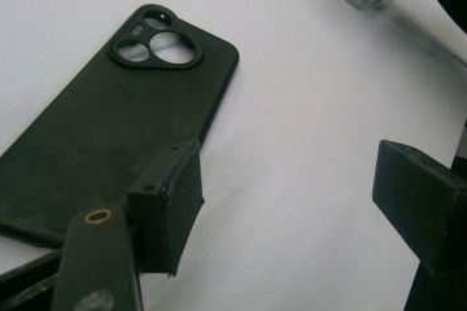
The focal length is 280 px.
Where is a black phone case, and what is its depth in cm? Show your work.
Position in the image: (132, 106)
Edge pixels: (18, 238), (208, 34)
Size in pixels = sqrt((208 - 18)**2 + (238 - 34)**2) = 279 px
True size ~ 16.2 cm
Distance from the camera = focal length * true size / size in pixels = 280 * 16.2 / 279 = 16.3 cm
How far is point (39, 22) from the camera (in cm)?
17.0
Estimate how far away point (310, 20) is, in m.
0.282
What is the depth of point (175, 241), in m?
0.077
